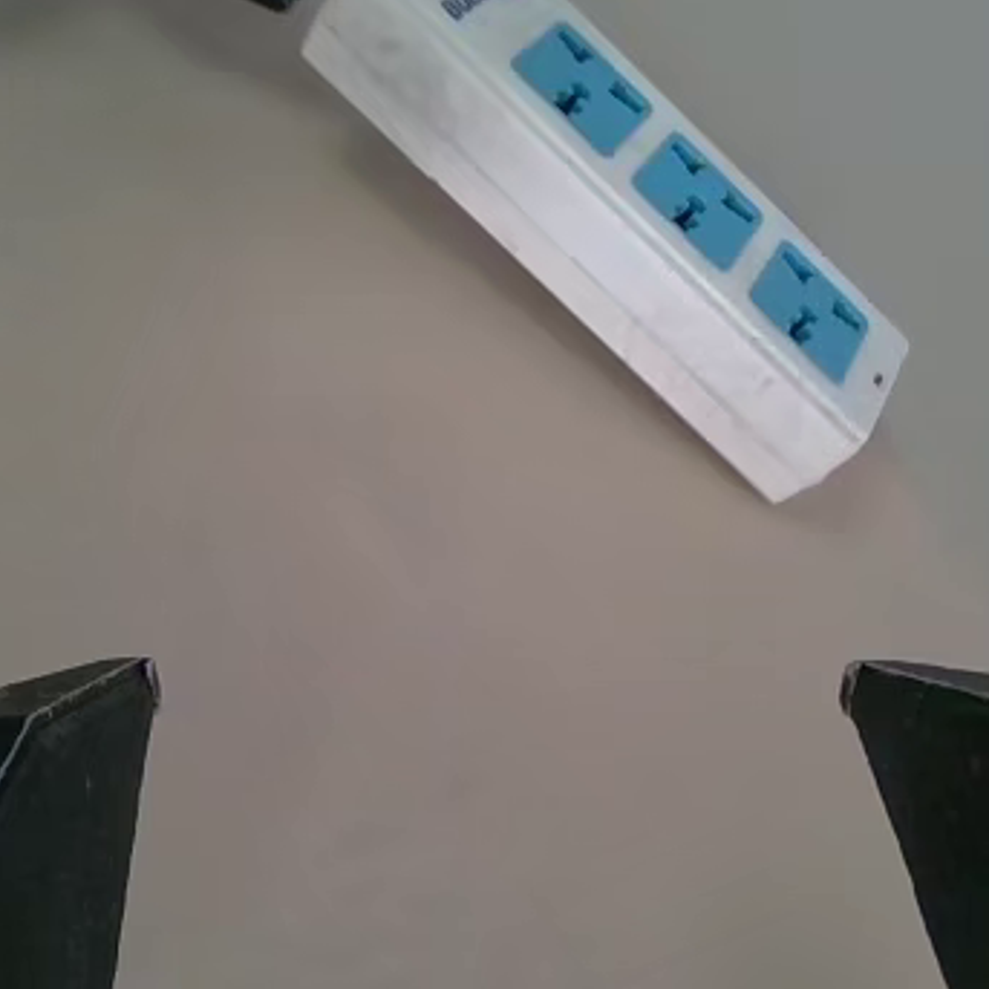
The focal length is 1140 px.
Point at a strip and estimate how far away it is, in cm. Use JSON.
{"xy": [618, 188], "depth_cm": 28.8}
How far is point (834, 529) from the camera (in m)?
0.334
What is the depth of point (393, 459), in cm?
28.3
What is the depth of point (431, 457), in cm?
28.8
